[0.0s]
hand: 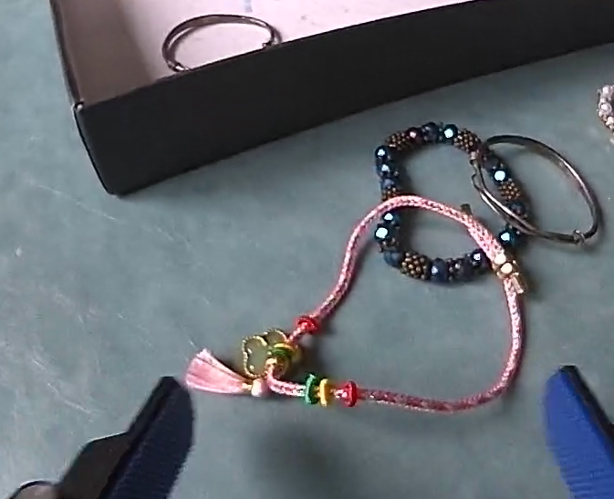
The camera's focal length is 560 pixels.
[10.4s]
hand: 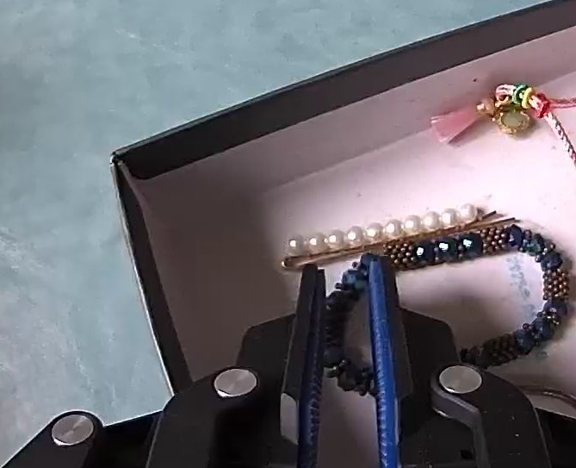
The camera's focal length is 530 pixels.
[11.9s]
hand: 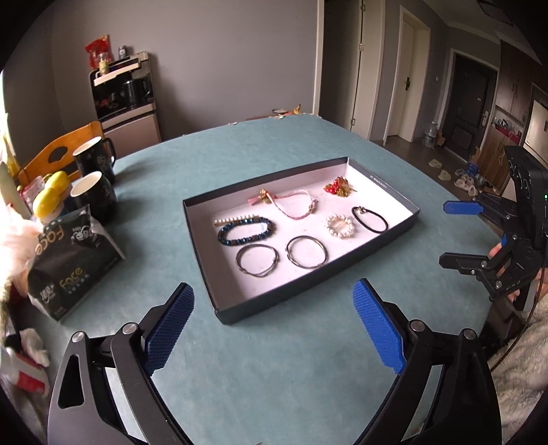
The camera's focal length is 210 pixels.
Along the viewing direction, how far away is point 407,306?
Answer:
Approx. 19.5 centimeters.
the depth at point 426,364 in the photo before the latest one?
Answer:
Approx. 8.9 centimeters.
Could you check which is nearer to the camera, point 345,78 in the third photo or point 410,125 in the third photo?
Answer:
Point 345,78 in the third photo.
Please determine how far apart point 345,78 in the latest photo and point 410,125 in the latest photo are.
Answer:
Approx. 144.7 centimeters.
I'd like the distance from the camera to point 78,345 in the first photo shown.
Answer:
Approx. 15.0 centimeters.
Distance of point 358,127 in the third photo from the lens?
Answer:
Approx. 225.6 centimeters.
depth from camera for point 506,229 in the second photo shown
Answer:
Approx. 14.5 centimeters.
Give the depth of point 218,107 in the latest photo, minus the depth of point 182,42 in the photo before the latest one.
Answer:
109.2 centimeters.
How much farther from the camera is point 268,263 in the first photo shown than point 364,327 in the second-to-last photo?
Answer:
2.7 centimeters.
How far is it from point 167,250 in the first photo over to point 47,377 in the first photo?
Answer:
Approx. 5.3 centimeters.
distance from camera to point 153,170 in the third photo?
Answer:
Approx. 41.0 centimeters.
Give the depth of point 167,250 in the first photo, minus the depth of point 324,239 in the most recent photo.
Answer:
-9.6 centimeters.
